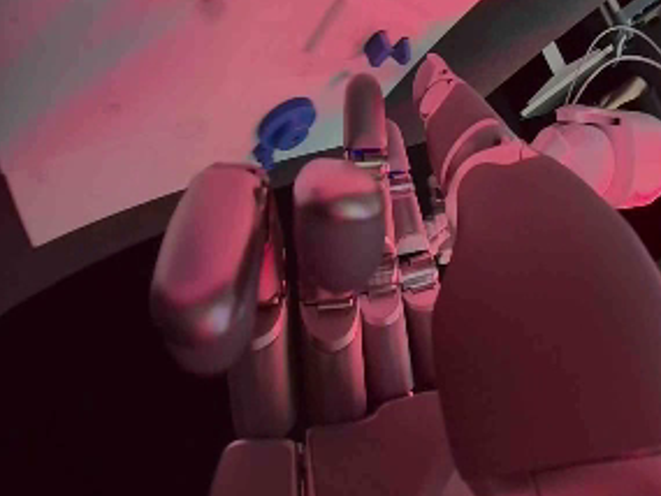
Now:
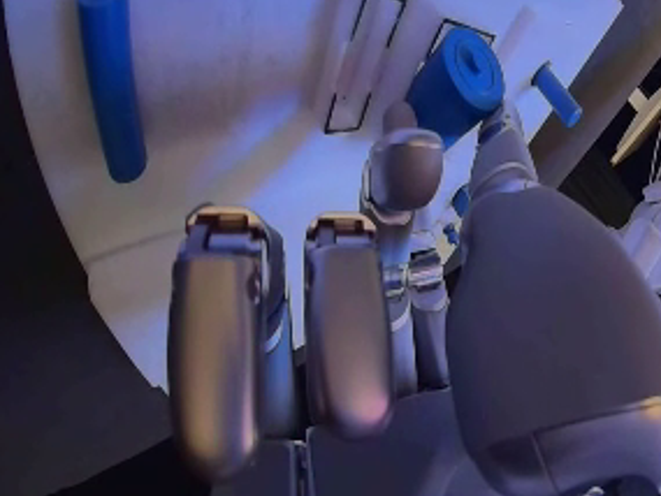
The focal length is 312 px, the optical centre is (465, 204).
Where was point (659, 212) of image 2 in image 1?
[569, 129]
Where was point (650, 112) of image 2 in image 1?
[565, 79]
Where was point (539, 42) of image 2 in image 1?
out of view
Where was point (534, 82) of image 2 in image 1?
out of view
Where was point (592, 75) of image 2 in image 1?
out of view
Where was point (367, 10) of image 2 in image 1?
out of view
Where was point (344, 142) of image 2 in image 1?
out of view
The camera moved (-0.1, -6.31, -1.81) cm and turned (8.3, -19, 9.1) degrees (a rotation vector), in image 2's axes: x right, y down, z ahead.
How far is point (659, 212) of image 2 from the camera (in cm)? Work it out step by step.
Same point in image 1: (569, 129)
Lens distortion: too large to triangulate
Depth ≈ 32.3 cm
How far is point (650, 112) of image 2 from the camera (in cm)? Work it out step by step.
Same point in image 1: (565, 79)
Lens distortion: too large to triangulate
Depth ≈ 145.5 cm
